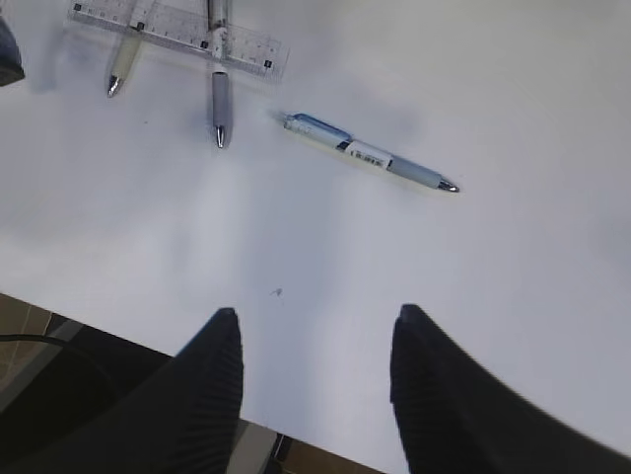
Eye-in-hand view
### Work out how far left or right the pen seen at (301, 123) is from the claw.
0.4 cm left.

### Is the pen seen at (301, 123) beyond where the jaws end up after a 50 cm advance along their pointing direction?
No.

